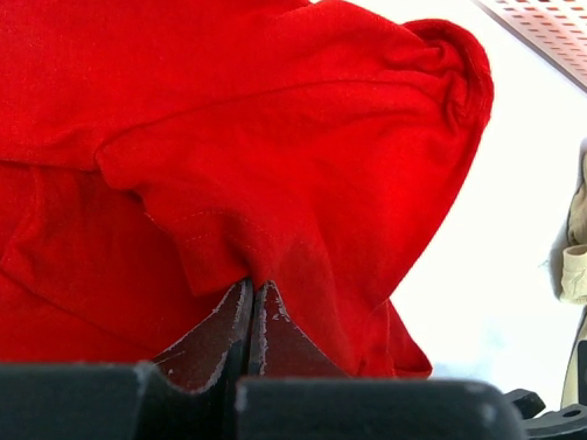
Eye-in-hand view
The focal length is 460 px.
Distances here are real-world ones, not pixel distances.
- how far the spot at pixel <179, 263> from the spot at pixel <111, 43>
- approximately 8.9 centimetres
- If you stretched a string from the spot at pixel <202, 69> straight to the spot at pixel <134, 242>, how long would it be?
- approximately 7.6 centimetres
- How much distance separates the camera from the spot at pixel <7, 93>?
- approximately 15.3 centimetres
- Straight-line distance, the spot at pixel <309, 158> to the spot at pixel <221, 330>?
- approximately 13.7 centimetres
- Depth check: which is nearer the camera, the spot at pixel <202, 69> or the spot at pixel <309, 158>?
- the spot at pixel <202, 69>
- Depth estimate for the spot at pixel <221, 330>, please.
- approximately 9.6 centimetres
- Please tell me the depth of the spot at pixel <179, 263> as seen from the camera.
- approximately 18.9 centimetres
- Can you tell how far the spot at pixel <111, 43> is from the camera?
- approximately 17.2 centimetres
